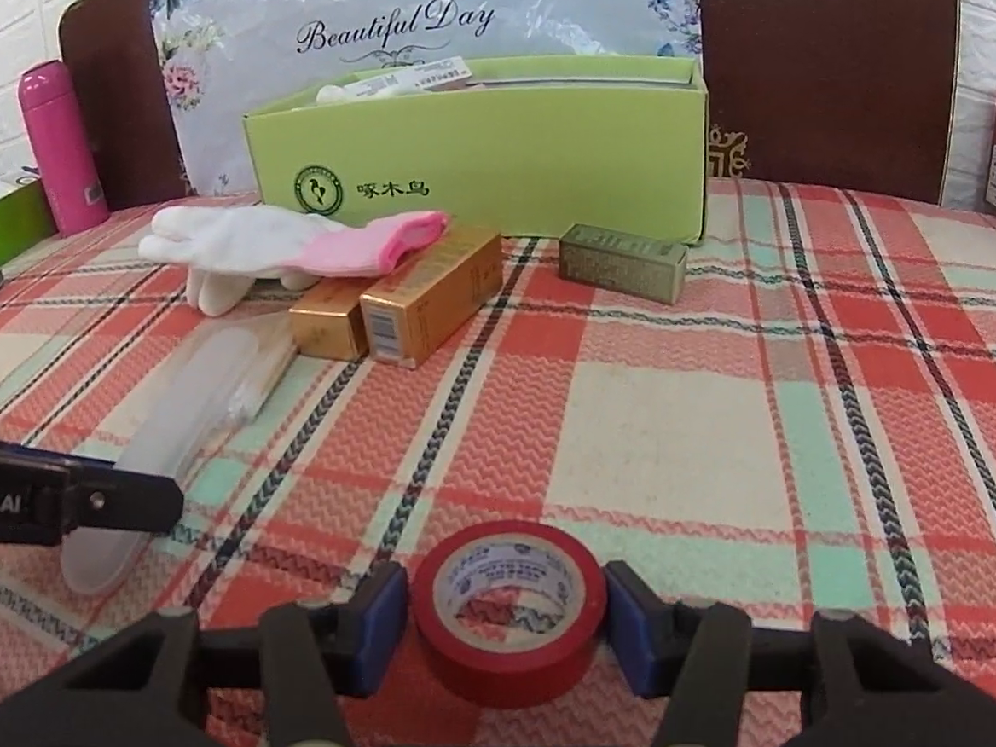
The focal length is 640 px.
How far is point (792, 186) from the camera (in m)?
0.412
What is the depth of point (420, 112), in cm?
32.1
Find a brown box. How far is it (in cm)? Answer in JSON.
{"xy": [411, 309], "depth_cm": 24.4}
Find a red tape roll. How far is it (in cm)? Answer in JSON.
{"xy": [548, 645], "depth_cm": 12.2}
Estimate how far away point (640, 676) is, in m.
0.098
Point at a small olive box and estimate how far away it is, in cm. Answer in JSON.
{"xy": [595, 256], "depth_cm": 29.8}
